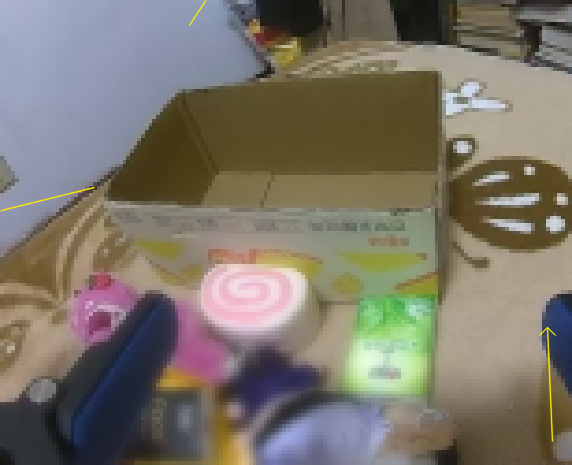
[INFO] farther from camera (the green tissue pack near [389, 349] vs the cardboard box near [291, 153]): The cardboard box
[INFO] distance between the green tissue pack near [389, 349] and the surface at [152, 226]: 18.7cm
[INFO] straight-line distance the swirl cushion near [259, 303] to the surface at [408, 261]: 10.1cm
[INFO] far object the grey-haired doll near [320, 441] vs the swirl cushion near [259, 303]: The swirl cushion
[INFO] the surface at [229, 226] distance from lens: 28.4cm
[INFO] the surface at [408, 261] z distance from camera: 26.8cm
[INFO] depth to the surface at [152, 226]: 31.6cm
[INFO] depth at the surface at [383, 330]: 27.3cm
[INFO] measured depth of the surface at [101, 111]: 118.5cm
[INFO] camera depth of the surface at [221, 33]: 129.1cm
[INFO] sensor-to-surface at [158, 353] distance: 10.2cm
